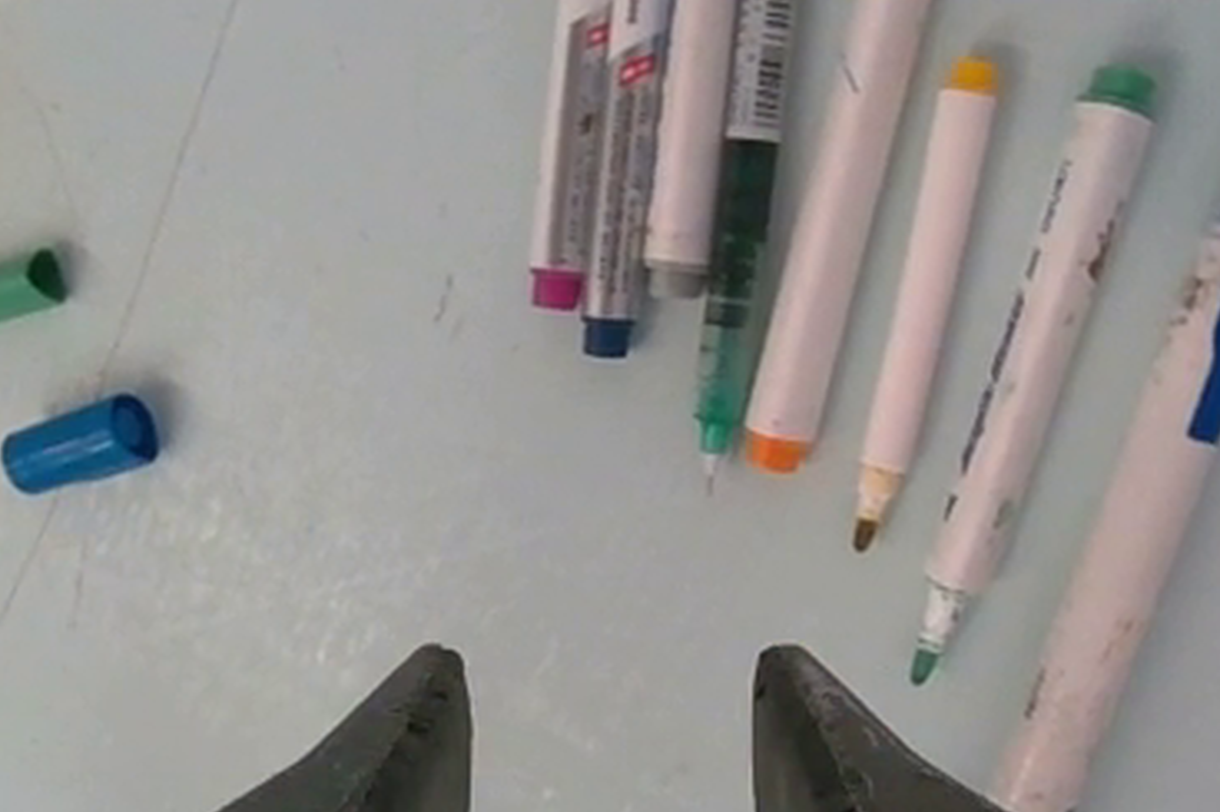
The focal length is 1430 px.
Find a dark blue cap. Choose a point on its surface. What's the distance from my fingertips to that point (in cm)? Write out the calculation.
Where the fingertips would meet: at (605, 681), depth ≈ 14.9 cm
Dark blue cap: at (97, 442), depth ≈ 30.1 cm
Forward = object depth − fingertip depth = 30.1 − 14.9 = 15.2 cm
Right of the fingertips ≈ -10.8 cm
Down from the fingertips ≈ -3.2 cm
Distance = √(forward² + right² + down²) = √(15.2² + (-10.8)² + (-3.2)²) = 18.9 cm
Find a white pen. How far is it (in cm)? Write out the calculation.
Pixel: (1092, 183)
Edges: (927, 680), (1131, 67)
Span in pixels = √((1131 − 927)² + (680 − 67)²) = 646 px
Physical span ≈ 11.2 cm
Depth = focal length × physical span / span in pixels = 1430 × 11.2 / 646 = 24.8 cm
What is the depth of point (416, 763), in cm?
11.3
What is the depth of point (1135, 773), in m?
0.26
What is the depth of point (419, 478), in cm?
29.5
